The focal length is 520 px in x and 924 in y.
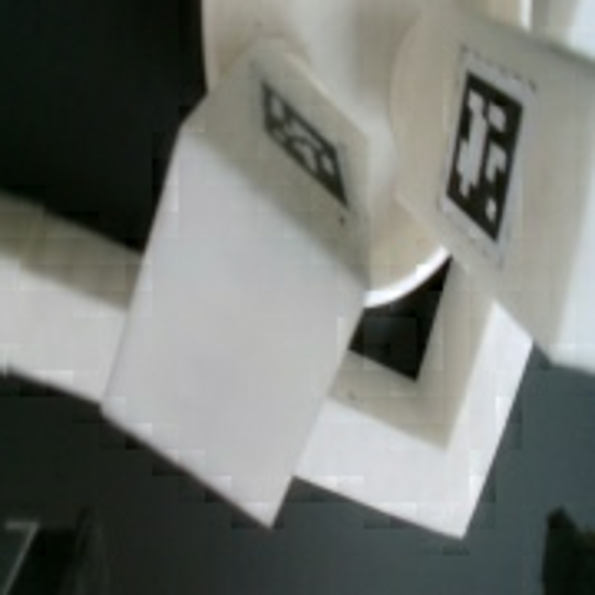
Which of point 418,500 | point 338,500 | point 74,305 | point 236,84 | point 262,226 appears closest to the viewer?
point 262,226

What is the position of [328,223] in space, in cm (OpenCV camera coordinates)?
(0.6, -0.8, 9.5)

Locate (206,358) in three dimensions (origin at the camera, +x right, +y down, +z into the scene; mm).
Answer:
(-16, 6, 91)

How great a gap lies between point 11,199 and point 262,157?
0.407 feet

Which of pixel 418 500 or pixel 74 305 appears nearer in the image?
pixel 74 305

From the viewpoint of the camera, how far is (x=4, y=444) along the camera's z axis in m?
0.199

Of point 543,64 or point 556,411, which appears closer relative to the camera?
point 543,64

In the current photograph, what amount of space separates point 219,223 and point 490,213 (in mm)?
83

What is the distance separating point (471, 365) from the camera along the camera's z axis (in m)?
0.196

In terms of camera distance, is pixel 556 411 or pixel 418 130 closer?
pixel 418 130

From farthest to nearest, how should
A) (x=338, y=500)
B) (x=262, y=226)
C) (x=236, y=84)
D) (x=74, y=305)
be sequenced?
1. (x=338, y=500)
2. (x=74, y=305)
3. (x=236, y=84)
4. (x=262, y=226)

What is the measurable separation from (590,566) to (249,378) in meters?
0.054

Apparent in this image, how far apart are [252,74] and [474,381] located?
118mm

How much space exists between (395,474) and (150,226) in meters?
0.105

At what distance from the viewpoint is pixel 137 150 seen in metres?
0.182

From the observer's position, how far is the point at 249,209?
8.4 centimetres

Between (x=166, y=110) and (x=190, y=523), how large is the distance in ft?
0.327

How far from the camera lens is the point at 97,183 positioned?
0.182 m

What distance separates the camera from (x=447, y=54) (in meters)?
0.153

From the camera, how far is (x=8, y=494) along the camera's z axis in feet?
0.669

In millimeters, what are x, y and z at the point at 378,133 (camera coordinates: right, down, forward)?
(29, -33, 188)

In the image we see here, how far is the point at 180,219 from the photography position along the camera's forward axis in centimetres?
8.4

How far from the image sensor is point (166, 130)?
0.182 m
